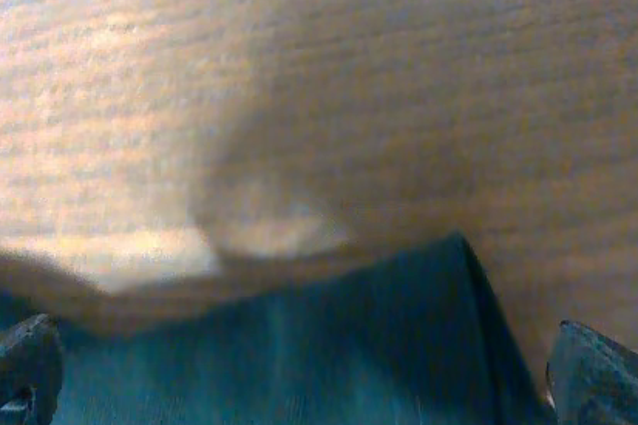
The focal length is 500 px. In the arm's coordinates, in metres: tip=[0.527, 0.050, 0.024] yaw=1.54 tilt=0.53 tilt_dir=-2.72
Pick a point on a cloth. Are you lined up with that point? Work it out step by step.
Cloth: at (356, 365)
Going straight down, the gripper lands at: (320, 340)
Gap right in the image ≈ 0.008 m
Gap up in the image ≈ -0.005 m
Image right, in the arm's axes = (cos(yaw), sin(yaw)) = (cos(1.54), sin(1.54)) = (0.031, 1.000)
Image up, in the arm's axes = (-sin(yaw), cos(yaw)) = (-1.000, 0.031)
Move = gap right × image right + gap up × image up = 0.008 × (0.031, 1.000) + (-0.005) × (-1.000, 0.031) = (0.005, 0.008) m
New position = tip + move = (0.527, 0.050) + (0.005, 0.008) = (0.532, 0.058) m
Distance to move = √(0.005² + 0.008²) = 0.009 m
Lined up (within 0.02 m)? 0.009 < 0.02, so yes
